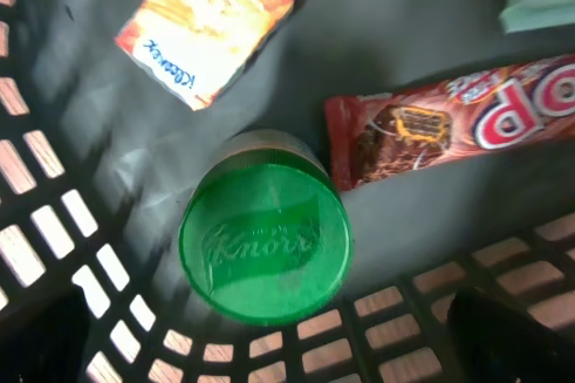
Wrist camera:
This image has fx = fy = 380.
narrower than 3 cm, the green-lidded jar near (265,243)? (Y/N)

N

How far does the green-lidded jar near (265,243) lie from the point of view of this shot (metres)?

0.142 m, roughly.

